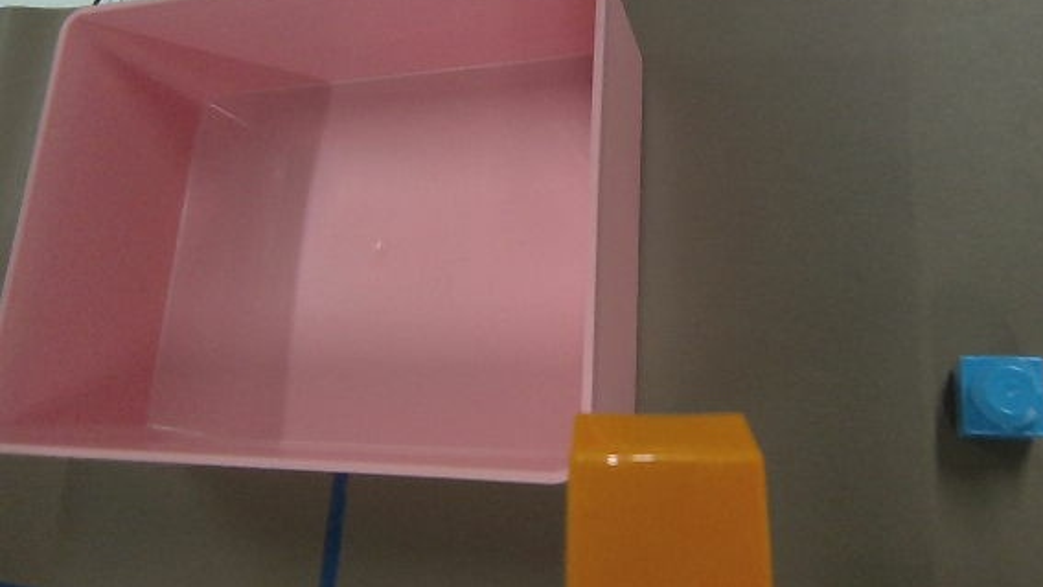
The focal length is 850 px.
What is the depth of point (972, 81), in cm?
41.4
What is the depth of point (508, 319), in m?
0.453
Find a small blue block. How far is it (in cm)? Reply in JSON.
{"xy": [1003, 392], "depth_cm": 32.4}
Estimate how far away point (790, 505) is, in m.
0.389
